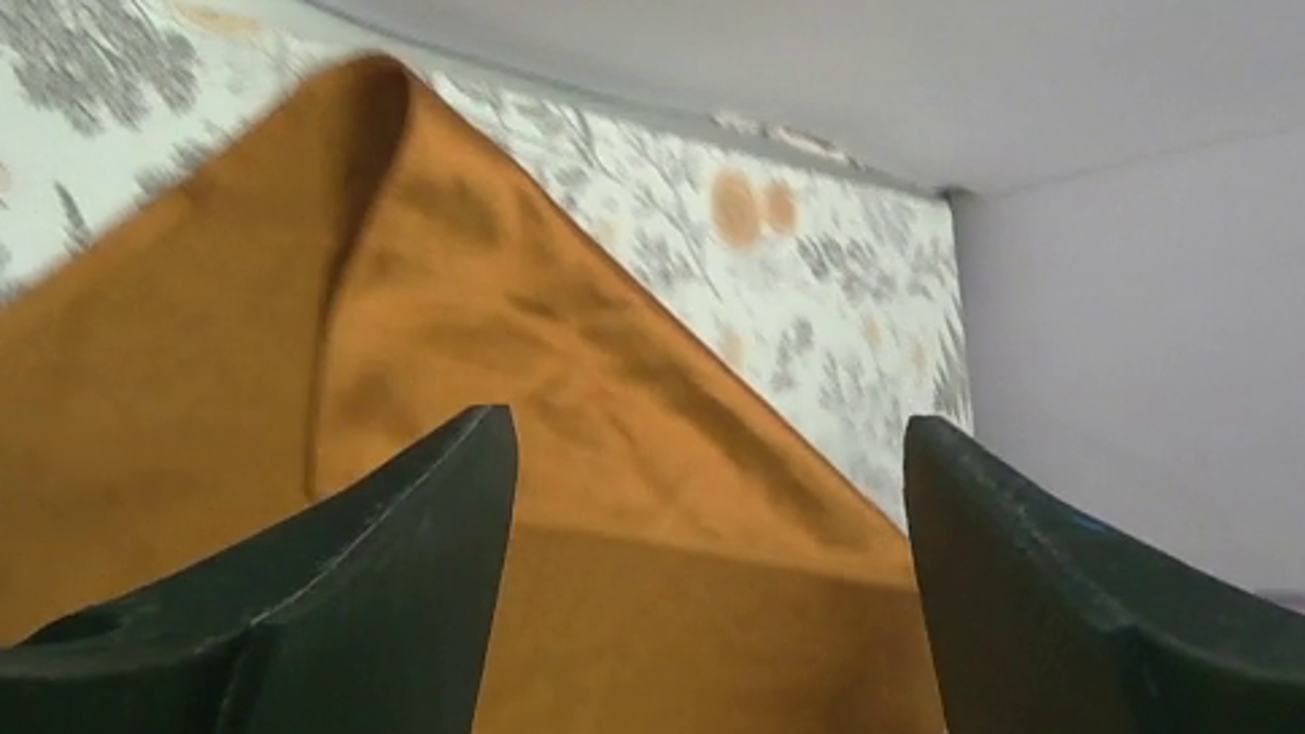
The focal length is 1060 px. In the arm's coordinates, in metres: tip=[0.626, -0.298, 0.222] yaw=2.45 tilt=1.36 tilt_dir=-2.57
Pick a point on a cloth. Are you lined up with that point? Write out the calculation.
Cloth: pixel (710, 727)
Going straight down, the gripper lands at: (65, 519)
Offset right in the picture ≈ 0.269 m
Offset up in the picture ≈ -0.058 m
Picture right, in the arm's axes = (cos(yaw), sin(yaw)) = (cos(2.45), sin(2.45)) = (-0.770, 0.638)
Picture up, in the arm's axes = (-sin(yaw), cos(yaw)) = (-0.638, -0.770)
Move = offset right × picture right + offset up × picture up = 0.269 × (-0.770, 0.638) + (-0.058) × (-0.638, -0.770) = (-0.170, 0.216) m
New position = tip + move = (0.626, -0.298) + (-0.170, 0.216) = (0.456, -0.082) m
Distance to move = √((-0.170)² + 0.216²) = 0.275 m
Lined up (within 0.02 m)? 0.275 ≥ 0.02, so no
